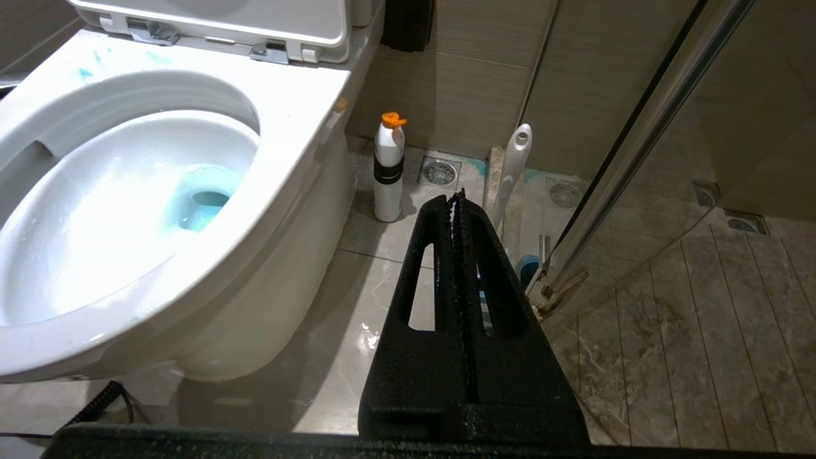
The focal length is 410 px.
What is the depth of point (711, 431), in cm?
71.0
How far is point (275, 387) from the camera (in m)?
0.717
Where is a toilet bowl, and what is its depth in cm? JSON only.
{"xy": [176, 173], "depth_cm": 64.6}
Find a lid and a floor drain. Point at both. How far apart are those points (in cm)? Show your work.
Lid: pixel (307, 23), depth ≈ 54.0 cm
Floor drain: pixel (440, 171), depth ≈ 105.7 cm
Difference across the image ≈ 24.8 cm
Depth difference = 105.7 - 54.0 = 51.7 cm
Total distance = √(difference across the image² + depth difference²) = √(24.8² + 51.7²) = 57.3 cm
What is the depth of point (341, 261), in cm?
88.1
